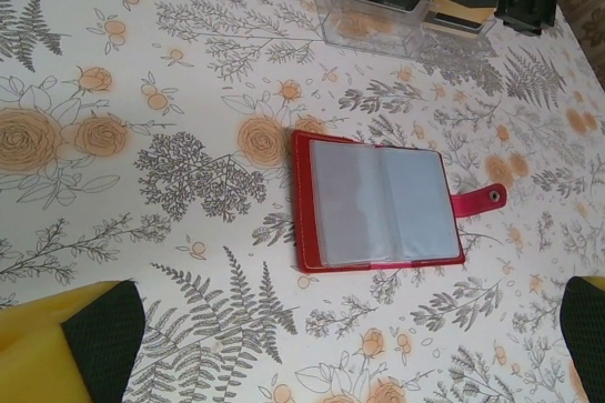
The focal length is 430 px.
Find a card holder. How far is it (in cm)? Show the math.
Location: (376, 207)
Edge pixels: (398, 148), (402, 265)
Size in the image = √((402 − 398)² + (265 − 148)²) = 117 px
Physical size ≈ 9.9 cm
Depth = focal length × physical size ÷ size in the image = 430 × 9.9 ÷ 117 = 36.4 cm
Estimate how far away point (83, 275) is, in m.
0.23
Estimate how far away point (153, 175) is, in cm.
26.9
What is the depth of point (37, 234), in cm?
22.5
